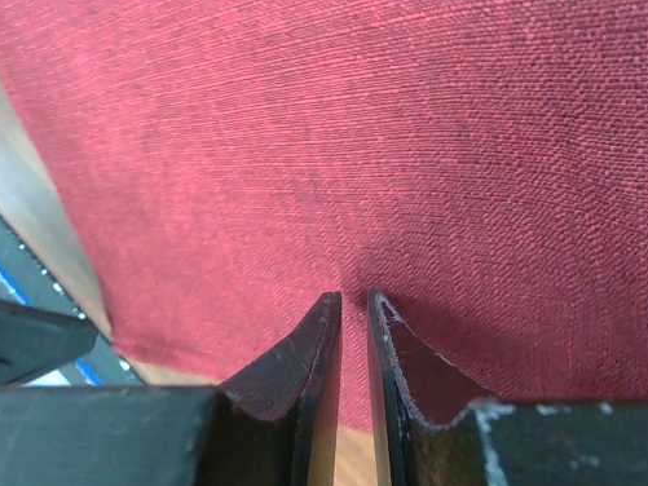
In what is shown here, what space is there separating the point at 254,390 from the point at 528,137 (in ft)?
0.237

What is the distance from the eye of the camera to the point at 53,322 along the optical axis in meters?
0.236

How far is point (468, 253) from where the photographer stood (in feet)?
0.403

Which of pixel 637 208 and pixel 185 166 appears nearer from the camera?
pixel 637 208

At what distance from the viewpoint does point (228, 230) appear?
183mm

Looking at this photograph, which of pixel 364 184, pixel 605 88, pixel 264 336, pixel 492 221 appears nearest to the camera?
pixel 605 88

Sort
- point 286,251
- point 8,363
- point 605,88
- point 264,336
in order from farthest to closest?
point 8,363, point 264,336, point 286,251, point 605,88

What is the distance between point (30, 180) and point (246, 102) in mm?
190

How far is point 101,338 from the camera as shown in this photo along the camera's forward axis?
1.073 feet

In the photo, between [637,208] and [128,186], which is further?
[128,186]

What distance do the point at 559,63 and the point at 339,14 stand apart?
0.168 feet

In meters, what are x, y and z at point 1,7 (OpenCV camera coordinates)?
(-0.127, -0.094, 0.208)

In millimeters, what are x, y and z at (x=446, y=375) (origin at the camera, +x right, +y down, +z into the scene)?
(21, 22, 84)

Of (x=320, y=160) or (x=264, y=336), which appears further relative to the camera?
(x=264, y=336)

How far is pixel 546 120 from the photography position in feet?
0.320

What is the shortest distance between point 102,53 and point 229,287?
0.095 m

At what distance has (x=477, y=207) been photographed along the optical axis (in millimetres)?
116

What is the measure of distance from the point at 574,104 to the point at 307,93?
0.067 metres

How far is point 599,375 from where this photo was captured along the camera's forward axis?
11.3 cm

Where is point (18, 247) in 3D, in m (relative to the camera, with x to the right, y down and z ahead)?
(-0.198, 0.003, 0.342)

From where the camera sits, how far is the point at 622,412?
0.032 metres

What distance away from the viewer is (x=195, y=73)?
0.157 metres

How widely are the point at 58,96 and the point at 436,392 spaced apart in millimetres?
201
